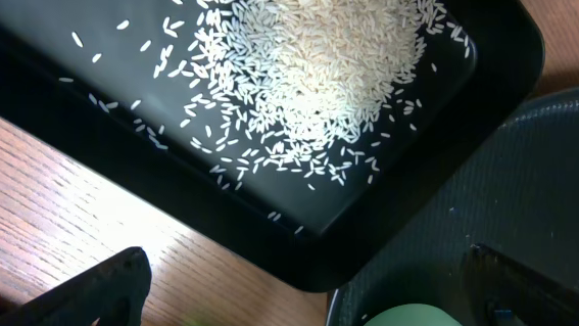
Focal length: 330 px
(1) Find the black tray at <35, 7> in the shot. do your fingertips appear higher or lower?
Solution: lower
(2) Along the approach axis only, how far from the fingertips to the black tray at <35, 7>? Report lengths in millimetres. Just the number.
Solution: 96
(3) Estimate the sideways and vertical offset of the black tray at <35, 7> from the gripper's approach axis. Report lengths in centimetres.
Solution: 12.7 to the left; 6.3 up
